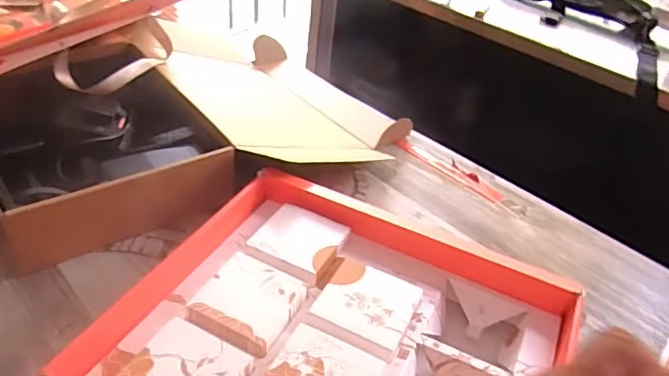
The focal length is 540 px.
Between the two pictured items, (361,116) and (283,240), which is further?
(361,116)

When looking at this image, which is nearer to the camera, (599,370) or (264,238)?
(599,370)

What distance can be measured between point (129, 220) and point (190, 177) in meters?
0.086

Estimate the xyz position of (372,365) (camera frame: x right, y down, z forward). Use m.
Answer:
(0.032, 0.153, 0.477)

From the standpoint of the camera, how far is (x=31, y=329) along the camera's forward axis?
0.530m

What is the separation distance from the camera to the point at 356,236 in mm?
614

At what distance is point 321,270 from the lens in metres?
0.565

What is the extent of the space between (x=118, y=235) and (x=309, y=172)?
0.913ft

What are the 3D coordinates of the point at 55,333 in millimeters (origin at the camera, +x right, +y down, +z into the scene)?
(-273, 141, 529)

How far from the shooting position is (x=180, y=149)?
0.692 m

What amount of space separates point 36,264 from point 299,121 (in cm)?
52.1

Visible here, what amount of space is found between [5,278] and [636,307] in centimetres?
70.2

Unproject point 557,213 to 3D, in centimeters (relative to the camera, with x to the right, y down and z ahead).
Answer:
(30.6, 3.4, 75.7)

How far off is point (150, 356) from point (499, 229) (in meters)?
0.461

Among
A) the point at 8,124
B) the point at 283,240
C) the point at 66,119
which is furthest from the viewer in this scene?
the point at 8,124

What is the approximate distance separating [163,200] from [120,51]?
376 mm

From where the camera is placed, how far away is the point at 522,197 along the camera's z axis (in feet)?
2.563

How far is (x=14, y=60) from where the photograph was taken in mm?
690

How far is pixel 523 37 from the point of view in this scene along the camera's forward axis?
3.625 feet

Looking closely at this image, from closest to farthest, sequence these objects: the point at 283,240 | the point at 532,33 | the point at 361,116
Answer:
the point at 283,240
the point at 361,116
the point at 532,33

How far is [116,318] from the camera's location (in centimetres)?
49.4

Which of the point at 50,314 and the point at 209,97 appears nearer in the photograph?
the point at 50,314

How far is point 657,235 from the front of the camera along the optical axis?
51.58 inches
